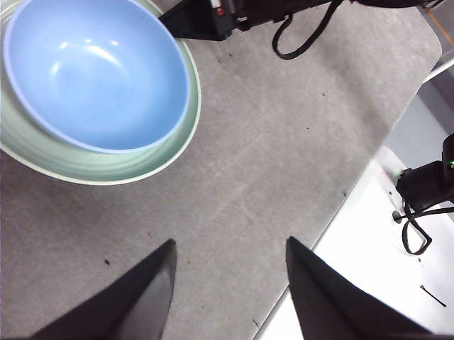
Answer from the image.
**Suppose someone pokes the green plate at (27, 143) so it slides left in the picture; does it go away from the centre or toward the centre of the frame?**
away from the centre

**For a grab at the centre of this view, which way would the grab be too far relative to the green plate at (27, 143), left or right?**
right

